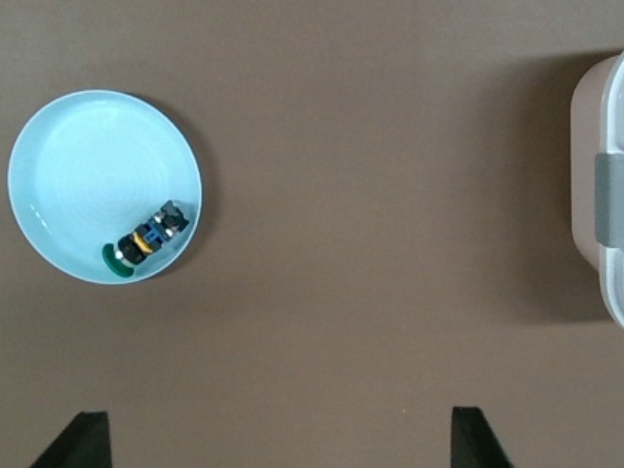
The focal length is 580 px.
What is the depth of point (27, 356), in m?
0.60
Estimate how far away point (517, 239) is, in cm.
55.1
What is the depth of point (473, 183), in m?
0.54
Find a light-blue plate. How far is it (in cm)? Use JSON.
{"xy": [79, 172], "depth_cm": 55.5}
